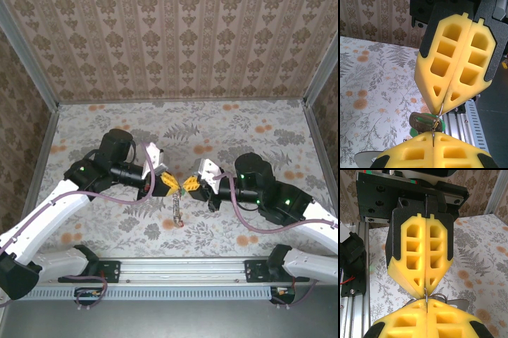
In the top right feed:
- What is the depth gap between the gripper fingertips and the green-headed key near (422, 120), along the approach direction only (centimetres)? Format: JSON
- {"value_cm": 0.5}
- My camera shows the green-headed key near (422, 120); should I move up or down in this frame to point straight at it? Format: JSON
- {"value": "up"}
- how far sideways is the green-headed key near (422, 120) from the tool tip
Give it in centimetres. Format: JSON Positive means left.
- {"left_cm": 0.7}
